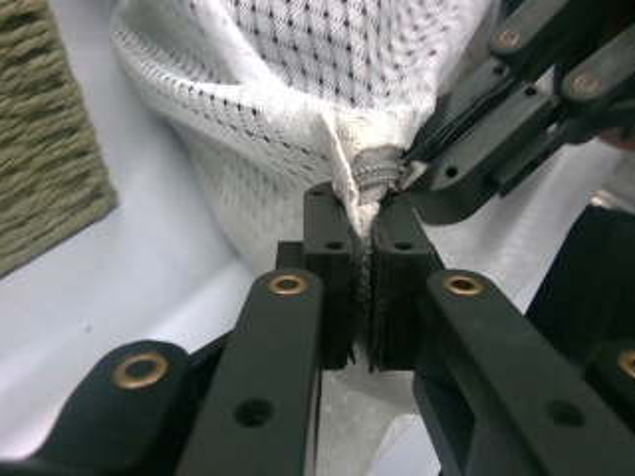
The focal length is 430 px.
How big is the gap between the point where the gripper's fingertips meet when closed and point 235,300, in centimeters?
8.1

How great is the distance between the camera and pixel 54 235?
0.170 m

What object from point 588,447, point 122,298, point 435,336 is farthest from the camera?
point 122,298

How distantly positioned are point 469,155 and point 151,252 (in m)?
0.132

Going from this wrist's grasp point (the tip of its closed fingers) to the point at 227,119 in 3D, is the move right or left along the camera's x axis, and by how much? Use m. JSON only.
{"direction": "left", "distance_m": 0.033}

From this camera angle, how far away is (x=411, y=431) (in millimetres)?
152

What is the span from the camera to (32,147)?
0.480 ft

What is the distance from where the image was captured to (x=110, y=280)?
6.68 inches

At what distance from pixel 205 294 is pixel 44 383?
0.060 metres

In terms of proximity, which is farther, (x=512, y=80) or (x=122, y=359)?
(x=512, y=80)

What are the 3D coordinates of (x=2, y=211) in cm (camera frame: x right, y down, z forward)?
(-10.9, -0.9, 15.0)

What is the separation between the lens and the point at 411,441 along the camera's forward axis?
0.492ft

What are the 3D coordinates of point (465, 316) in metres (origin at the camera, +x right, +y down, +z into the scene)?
(0.023, 0.012, 0.067)

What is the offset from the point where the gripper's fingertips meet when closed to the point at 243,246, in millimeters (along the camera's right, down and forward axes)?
(-36, 8, 66)

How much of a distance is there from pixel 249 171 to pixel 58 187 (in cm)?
7.6

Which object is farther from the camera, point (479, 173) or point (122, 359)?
point (479, 173)

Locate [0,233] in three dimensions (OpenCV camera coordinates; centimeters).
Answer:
(-11.3, -0.2, 15.4)

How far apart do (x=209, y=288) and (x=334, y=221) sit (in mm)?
96

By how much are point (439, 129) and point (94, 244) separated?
5.67 inches

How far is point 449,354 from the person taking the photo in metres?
0.064

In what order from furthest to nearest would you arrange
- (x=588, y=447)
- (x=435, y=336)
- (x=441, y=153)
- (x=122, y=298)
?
(x=122, y=298) > (x=441, y=153) > (x=435, y=336) > (x=588, y=447)

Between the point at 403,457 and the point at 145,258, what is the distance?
0.408 feet

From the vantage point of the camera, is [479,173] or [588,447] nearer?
[588,447]

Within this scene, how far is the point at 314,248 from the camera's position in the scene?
0.273ft

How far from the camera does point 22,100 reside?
13.4 centimetres

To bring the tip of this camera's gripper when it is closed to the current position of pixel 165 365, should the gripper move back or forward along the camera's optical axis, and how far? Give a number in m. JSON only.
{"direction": "back", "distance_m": 0.047}

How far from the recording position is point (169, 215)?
19.3 cm
